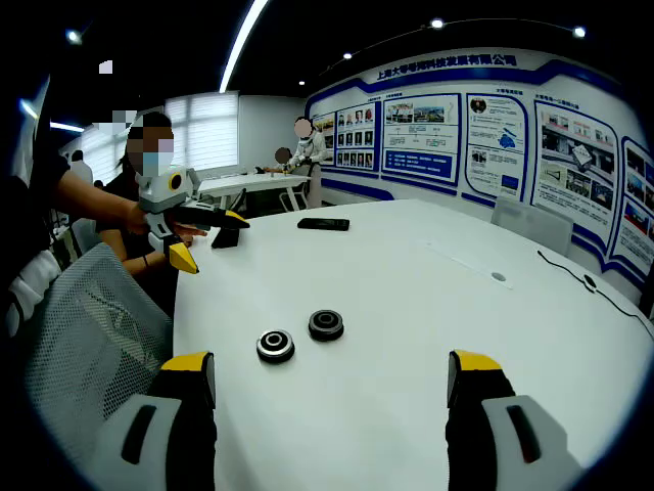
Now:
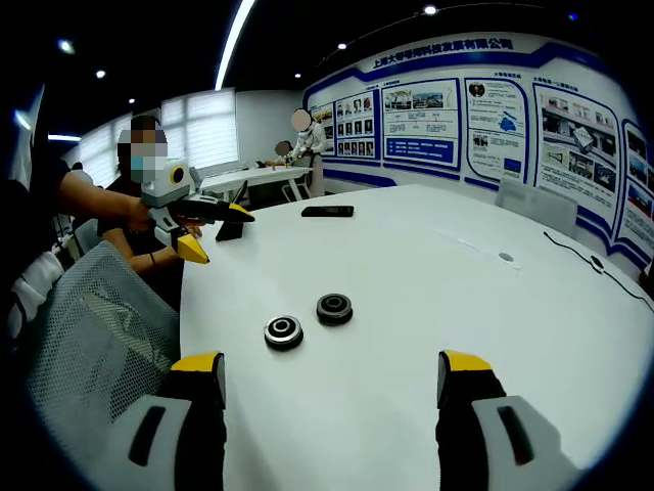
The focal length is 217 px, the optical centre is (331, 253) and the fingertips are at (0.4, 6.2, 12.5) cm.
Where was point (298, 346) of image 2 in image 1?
[289, 360]
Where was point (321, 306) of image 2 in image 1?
[313, 321]
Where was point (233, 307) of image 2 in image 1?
[226, 316]
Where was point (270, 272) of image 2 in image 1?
[263, 283]
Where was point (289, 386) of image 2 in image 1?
[280, 397]
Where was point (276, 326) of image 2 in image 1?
[268, 340]
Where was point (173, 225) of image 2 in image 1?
[166, 232]
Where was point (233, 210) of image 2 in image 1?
[229, 217]
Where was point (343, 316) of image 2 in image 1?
[335, 332]
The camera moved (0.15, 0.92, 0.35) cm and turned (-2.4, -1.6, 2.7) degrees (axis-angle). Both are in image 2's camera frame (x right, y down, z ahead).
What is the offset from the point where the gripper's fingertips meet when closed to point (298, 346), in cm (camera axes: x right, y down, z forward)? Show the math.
In image 1: (289, 360)
Lens distortion: small
Without the rotation = (289, 360) rotated by (2.4, 1.6, -2.7) degrees = (301, 350)
Shift in y = 350 − 346 = 4 px, too small to triangulate
Estimated depth ≈ 22.3 cm
Right of the camera ≈ -3.7 cm
Down from the camera ≈ 10.4 cm
From the fingertips = (right, down, depth) − fingertips = (-3.7, 10.4, 22.3) − (0.4, 6.2, 12.5) = (-4.1, 4.2, 9.8) cm
Between the fingers? no
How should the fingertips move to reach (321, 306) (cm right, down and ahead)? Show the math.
In image 1: (313, 321)
Lens distortion: small
Without the rotation = (313, 321) rotated by (2.4, 1.6, -2.7) degrees = (322, 312)
Shift in y = 312 − 306 = 6 px, too small to triangulate
Estimated depth ≈ 25.9 cm
Right of the camera ≈ -1.2 cm
Down from the camera ≈ 6.5 cm
From the fingertips = (right, down, depth) − fingertips = (-1.2, 6.5, 25.9) − (0.4, 6.2, 12.5) = (-1.6, 0.3, 13.4) cm
Between the fingers? no
